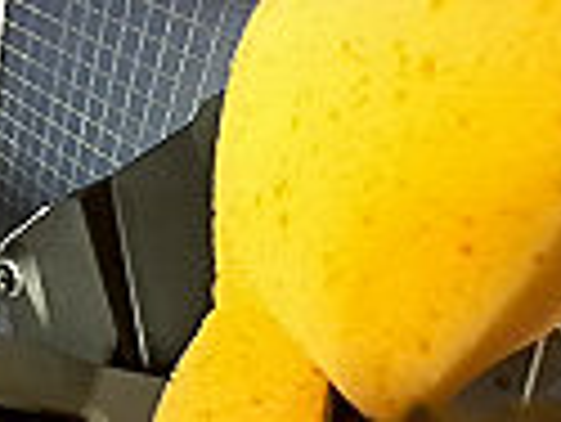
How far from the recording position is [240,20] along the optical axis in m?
0.64

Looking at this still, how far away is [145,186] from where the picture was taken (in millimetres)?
473

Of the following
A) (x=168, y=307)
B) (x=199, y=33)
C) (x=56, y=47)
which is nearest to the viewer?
(x=168, y=307)

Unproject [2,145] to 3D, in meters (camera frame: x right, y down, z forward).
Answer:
(-0.692, -0.162, 1.005)

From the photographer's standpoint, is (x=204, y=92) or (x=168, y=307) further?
(x=204, y=92)

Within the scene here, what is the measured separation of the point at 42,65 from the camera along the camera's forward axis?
0.89 m

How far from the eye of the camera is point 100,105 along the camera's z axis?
32.39 inches

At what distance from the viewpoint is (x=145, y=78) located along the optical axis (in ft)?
2.48

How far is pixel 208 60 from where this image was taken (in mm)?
682

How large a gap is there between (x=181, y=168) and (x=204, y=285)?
130 millimetres

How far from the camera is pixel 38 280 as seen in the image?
1.711 feet

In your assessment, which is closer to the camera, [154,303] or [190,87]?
[154,303]

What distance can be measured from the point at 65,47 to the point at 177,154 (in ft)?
1.96

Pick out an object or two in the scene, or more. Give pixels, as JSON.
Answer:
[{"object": "sponge", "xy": [437, 204]}]

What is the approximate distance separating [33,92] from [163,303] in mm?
736

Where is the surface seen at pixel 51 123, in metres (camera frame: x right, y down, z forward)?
(-0.513, -0.197, 0.904)

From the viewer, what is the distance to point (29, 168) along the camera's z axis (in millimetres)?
970

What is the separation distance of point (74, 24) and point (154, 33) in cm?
22.0
